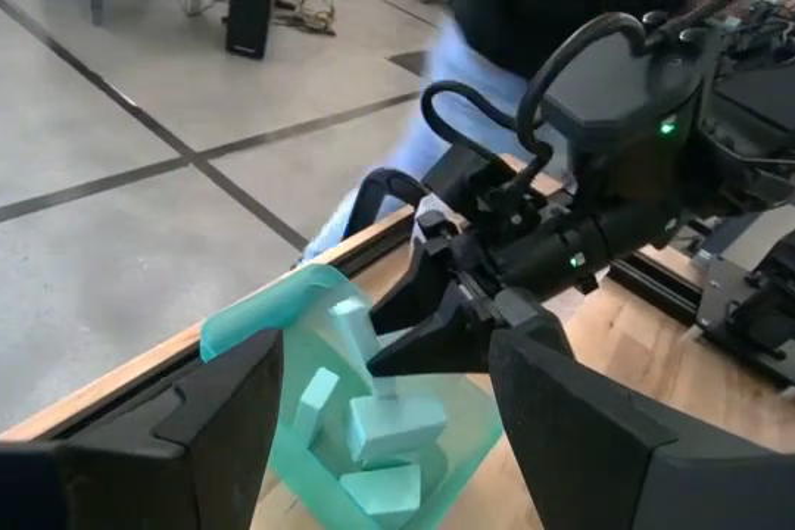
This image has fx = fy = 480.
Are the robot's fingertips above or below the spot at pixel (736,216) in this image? below
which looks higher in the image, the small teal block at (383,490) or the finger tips the finger tips
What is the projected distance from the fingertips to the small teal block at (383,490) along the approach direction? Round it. 14 cm
